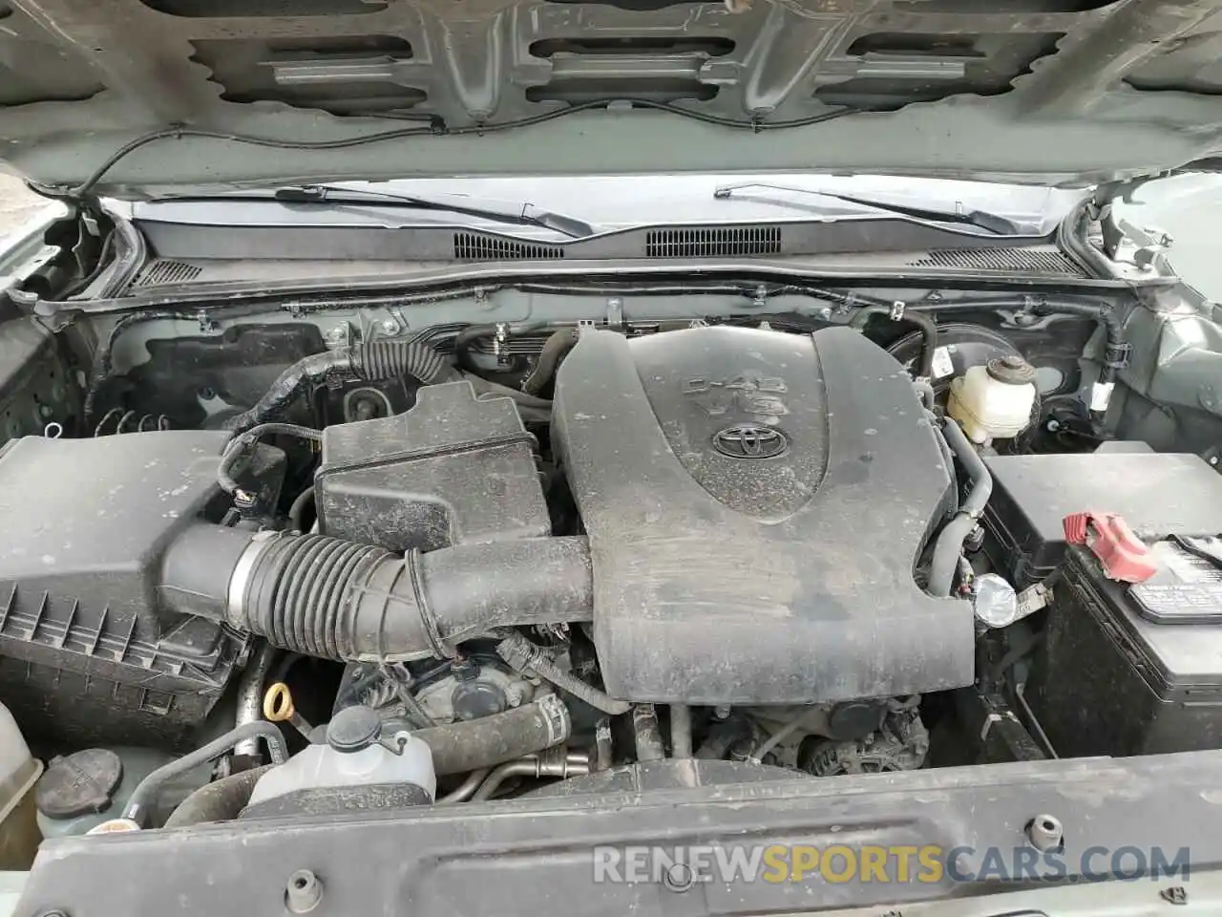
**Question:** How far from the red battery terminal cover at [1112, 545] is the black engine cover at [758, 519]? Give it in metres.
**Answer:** 0.316 meters.

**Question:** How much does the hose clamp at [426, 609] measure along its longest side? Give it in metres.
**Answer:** 0.094 meters.

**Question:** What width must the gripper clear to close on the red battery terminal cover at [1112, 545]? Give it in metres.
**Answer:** 0.042 meters.

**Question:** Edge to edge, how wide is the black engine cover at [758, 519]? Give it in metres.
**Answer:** 0.430 meters.

